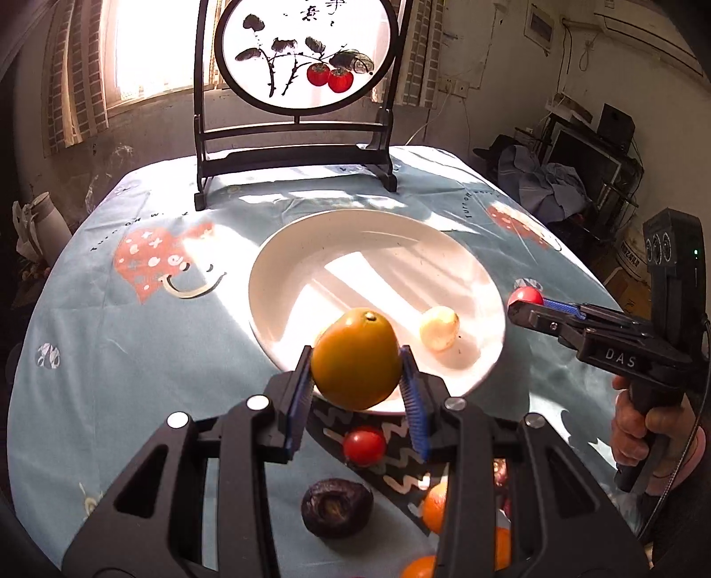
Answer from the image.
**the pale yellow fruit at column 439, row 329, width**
Approximately 0.036 metres

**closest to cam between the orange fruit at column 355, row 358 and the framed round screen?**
The orange fruit

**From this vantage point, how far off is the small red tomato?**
Approximately 0.157 metres

